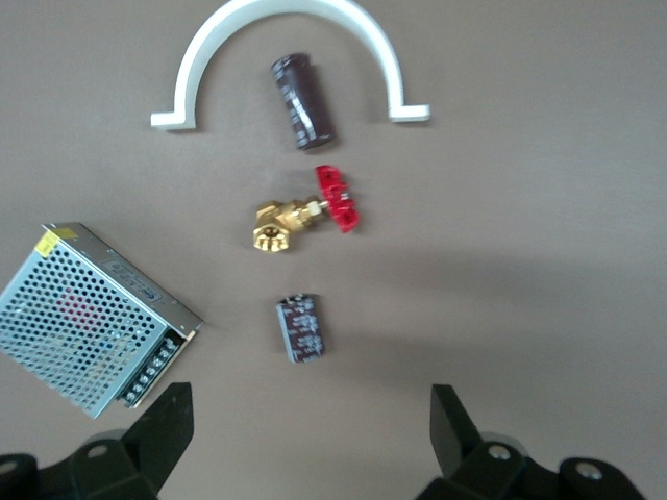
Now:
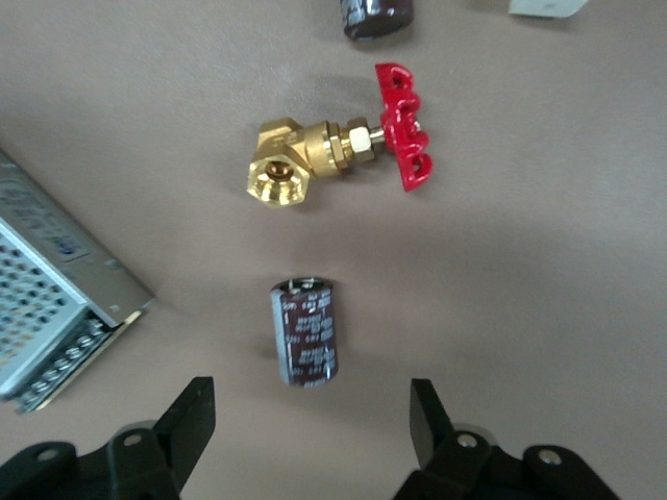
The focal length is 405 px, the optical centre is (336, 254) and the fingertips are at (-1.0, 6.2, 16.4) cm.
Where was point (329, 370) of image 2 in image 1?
[319, 349]
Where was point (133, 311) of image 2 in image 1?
[191, 331]
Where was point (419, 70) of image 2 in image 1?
[347, 160]
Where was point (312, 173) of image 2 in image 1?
[290, 230]
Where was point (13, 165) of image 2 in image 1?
[111, 250]
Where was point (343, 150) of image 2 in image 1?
[305, 215]
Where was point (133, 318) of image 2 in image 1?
[191, 336]
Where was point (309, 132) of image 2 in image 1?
[285, 208]
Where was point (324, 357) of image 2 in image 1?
[314, 341]
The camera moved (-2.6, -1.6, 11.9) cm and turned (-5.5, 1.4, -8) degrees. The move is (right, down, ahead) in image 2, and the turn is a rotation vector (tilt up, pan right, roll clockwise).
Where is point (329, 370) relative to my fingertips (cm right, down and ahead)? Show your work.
Match in image 1: (319, 349)
Lens distortion: small
Without the rotation = (319, 349) rotated by (5.5, -1.4, 8) degrees = (299, 305)
Shift in y = 305 - 370 = -65 px
Pixels from centre = 305 - 254 = 51 px
Depth = (focal length * move down - pixels from centre * move ahead) / shift = (405 * (-1.6) - 51 * 11.9) / (-65) = (-648 - 606.9) / (-65) = -1254.9 / (-65) = 19.3 cm
Right of the camera = (x - centre x) * depth / focal length = (329 - 336) * 19.3 / 405 = -0.3 cm
Down from the camera = (y - centre y) * depth / focal length = (370 - 254) * 19.3 / 405 = 5.5 cm
Offset = (right, down, depth) - fingertips = (-0.3, 5.5, 19.3) - (-1.0, 6.2, 16.4) = (0.7, -0.7, 2.9) cm
Between the fingers? no
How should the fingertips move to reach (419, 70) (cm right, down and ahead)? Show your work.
Match in image 1: (347, 160)
Lens distortion: small
Without the rotation = (347, 160) rotated by (5.5, -1.4, 8) degrees = (353, 120)
Shift in x = 353 - 419 = -66 px
Pixels from centre = 353 - 336 = 17 px
Depth = (focal length * move right - pixels from centre * move ahead) / shift = (405 * (-2.6) - 17 * 11.9) / (-66) = (-1053 - 202.3) / (-66) = -1255.3 / (-66) = 19.0 cm
Right of the camera = (x - centre x) * depth / focal length = (419 - 336) * 19.0 / 405 = 3.9 cm
Down from the camera = (y - centre y) * depth / focal length = (70 - 254) * 19.0 / 405 = -8.6 cm
Offset = (right, down, depth) - fingertips = (3.9, -8.6, 19.0) - (-1.0, 6.2, 16.4) = (4.9, -14.8, 2.6) cm
Between the fingers? no
